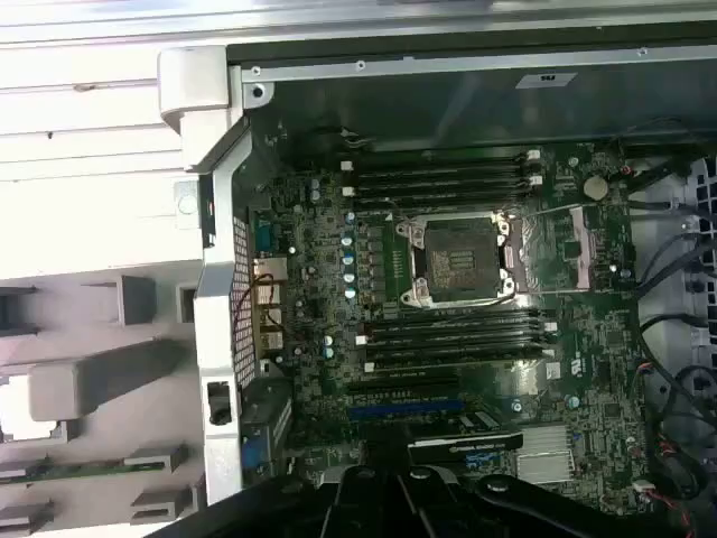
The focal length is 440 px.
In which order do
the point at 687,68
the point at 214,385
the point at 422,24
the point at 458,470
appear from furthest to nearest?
the point at 422,24
the point at 458,470
the point at 687,68
the point at 214,385

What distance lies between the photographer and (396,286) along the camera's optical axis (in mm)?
358

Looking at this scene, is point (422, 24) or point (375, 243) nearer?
point (375, 243)

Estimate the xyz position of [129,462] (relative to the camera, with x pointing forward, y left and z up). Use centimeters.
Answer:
(33.8, 17.6, -14.5)

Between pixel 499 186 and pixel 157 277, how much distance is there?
29.2cm

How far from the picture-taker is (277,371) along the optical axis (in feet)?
1.145

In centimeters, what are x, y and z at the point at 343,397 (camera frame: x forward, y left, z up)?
(35.5, 1.2, -9.8)

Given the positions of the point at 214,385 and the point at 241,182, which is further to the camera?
the point at 241,182

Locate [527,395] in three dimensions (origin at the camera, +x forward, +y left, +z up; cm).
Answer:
(35.8, -13.7, -9.8)

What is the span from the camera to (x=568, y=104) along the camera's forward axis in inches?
11.38

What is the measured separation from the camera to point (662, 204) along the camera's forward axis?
381mm

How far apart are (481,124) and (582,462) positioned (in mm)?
279

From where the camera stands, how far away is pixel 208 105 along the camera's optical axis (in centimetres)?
20.9

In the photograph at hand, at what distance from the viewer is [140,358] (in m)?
0.305

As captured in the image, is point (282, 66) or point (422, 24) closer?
point (282, 66)

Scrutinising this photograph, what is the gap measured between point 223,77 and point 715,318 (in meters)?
0.414

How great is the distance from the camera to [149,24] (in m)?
0.380

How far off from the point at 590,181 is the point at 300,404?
0.975 feet

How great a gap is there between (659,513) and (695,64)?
1.101 ft

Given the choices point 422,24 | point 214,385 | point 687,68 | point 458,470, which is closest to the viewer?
point 214,385

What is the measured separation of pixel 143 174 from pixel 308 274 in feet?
0.548

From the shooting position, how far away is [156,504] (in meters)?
0.337

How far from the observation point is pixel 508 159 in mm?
362
